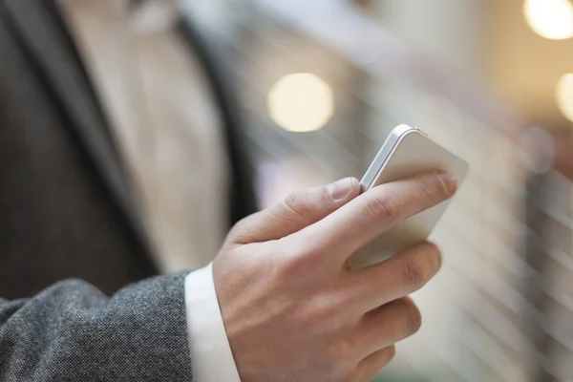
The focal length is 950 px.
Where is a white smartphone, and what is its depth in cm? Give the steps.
Position in the image: (404, 165)
Opposite edges: (383, 259), (423, 133)
Size in pixels = √((423 - 383)² + (259 - 133)²) = 132 px
Real size ≈ 7.0 cm
Depth = focal length × real size / size in pixels = 950 × 7.0 / 132 = 50.4 cm
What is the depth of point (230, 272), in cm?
51.6
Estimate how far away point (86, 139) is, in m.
0.740
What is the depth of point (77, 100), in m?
0.741
